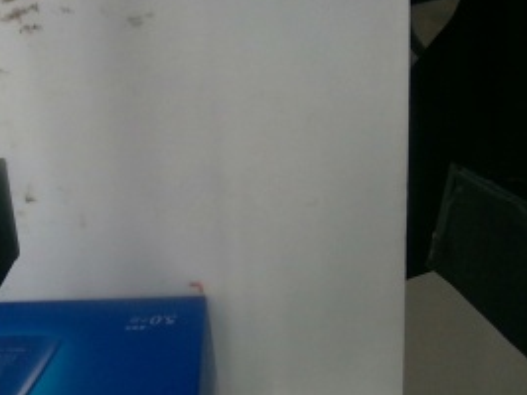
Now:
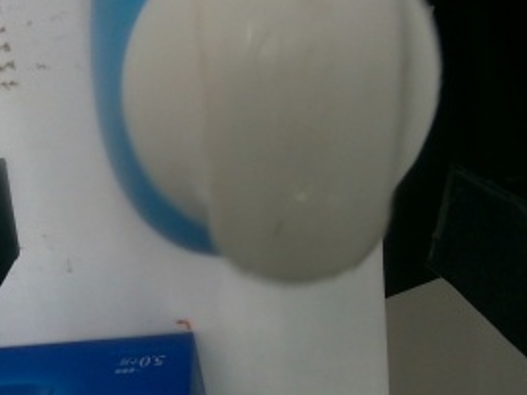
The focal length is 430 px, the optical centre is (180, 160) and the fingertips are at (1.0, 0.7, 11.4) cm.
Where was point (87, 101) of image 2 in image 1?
[110, 48]
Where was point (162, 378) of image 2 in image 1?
[173, 337]
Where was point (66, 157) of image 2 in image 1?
[85, 106]
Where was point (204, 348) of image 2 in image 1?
[215, 312]
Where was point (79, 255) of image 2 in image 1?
[94, 211]
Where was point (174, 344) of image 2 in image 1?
[186, 307]
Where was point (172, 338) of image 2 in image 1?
[184, 301]
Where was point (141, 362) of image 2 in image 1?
[151, 320]
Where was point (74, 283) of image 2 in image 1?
[87, 237]
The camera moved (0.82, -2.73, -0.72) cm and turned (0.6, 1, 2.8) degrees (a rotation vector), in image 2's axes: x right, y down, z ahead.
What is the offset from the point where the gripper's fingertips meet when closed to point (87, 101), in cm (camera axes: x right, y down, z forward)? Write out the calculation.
Match in image 1: (110, 48)
Lens distortion: small
Corrected for the turn = (110, 48) rotated by (-0.6, -1, -2.8) degrees = (97, 56)
Shift in y = 56 - 101 = -45 px
Pixels from centre = 56 - 160 = -104 px
Depth = (focal length × move down - pixels from centre × move ahead) / shift = (430 × (-2.73) - (-104) × (-0.72)) / (-45) = (-1173.9 - 74.88) / (-45) = -1248.78 / (-45) = 27.8 cm
Right of the camera = (x - centre x) × depth / focal length = (87 - 180) × 27.8 / 430 = -6.0 cm
Down from the camera = (y - centre y) × depth / focal length = (101 - 160) × 27.8 / 430 = -3.8 cm
From the fingertips = (right, down, depth) - fingertips = (-6.0, -3.8, 27.8) - (1.0, 0.7, 11.4) = (-7.0, -4.5, 16.4) cm
If I closed now, would that point be between the fingertips? no
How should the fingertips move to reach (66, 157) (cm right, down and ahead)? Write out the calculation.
Match in image 1: (85, 106)
Lens distortion: small
Corrected for the turn = (85, 106) rotated by (-0.6, -1, -2.8) degrees = (75, 115)
Shift in y = 115 - 157 = -42 px
Pixels from centre = 115 - 160 = -45 px
Depth = (focal length × move down - pixels from centre × move ahead) / shift = (430 × (-2.73) - (-45) × (-0.72)) / (-42) = (-1173.9 - 32.4) / (-42) = -1206.3 / (-42) = 28.7 cm
Right of the camera = (x - centre x) × depth / focal length = (66 - 180) × 28.7 / 430 = -7.6 cm
Down from the camera = (y - centre y) × depth / focal length = (157 - 160) × 28.7 / 430 = -0.2 cm
From the fingertips = (right, down, depth) - fingertips = (-7.6, -0.2, 28.7) - (1.0, 0.7, 11.4) = (-8.6, -0.9, 17.3) cm
If I closed now, would that point be between the fingertips? no
